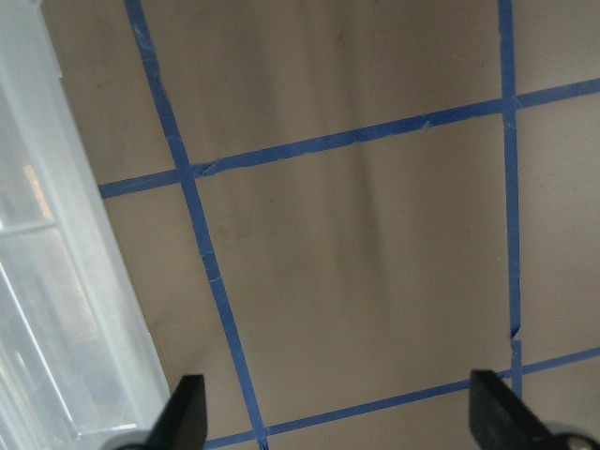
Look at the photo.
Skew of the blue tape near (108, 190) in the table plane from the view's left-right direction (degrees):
11
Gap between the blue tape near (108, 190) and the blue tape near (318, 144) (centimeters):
1.1
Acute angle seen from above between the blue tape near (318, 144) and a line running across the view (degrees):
11
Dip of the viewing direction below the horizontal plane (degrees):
70
